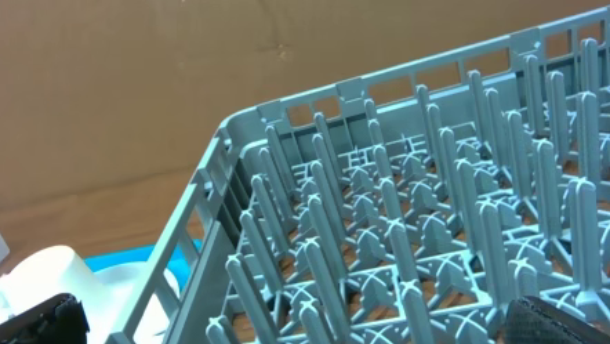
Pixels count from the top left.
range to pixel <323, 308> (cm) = 34
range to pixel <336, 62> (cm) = 58
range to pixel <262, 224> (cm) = 46
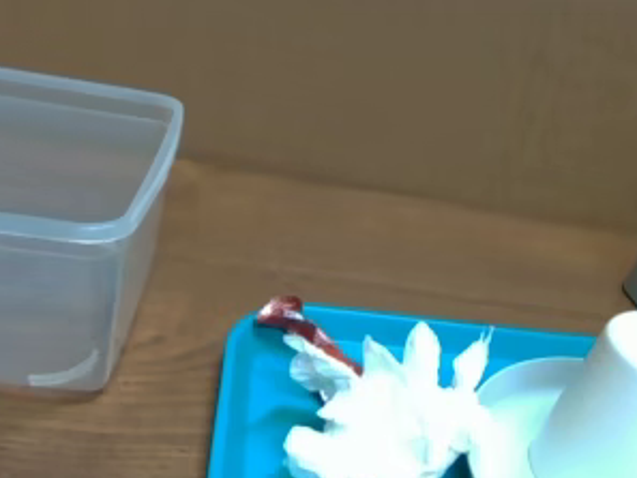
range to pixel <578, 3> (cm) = 55
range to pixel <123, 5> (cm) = 55
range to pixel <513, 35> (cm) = 56
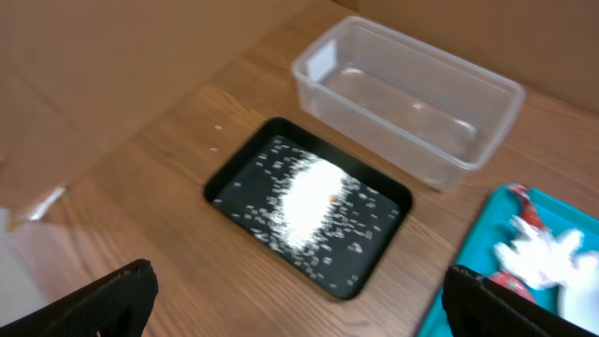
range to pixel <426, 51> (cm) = 50
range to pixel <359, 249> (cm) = 43
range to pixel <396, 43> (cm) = 52
